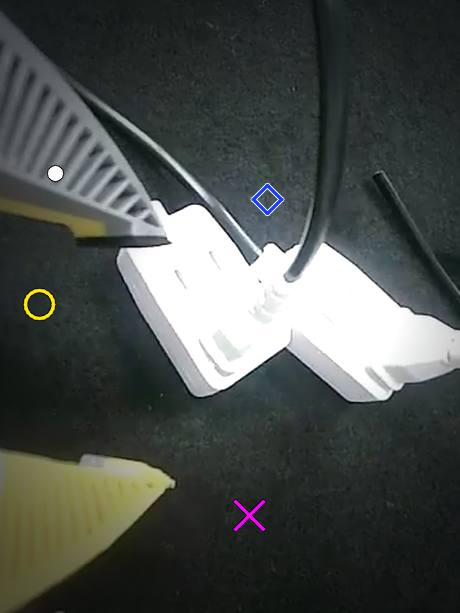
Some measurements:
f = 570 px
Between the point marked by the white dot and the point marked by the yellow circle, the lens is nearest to the point marked by the white dot.
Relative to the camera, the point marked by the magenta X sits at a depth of 0.17 m.
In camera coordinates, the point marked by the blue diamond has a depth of 0.19 m.
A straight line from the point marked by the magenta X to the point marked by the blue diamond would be 0.10 m long.
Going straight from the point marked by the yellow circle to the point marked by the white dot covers 0.08 m.
